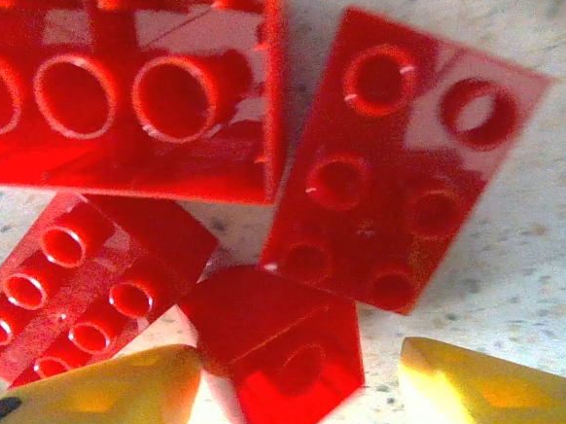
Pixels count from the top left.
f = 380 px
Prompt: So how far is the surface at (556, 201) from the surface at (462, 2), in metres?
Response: 0.046 m.

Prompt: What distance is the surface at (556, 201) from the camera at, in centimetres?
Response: 8.0 cm.

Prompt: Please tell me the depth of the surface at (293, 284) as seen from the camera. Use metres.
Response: 0.088 m.

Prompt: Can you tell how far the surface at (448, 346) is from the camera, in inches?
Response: 3.2 in.

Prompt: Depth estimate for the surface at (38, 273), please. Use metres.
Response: 0.082 m.

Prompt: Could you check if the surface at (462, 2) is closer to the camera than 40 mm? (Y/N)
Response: N.

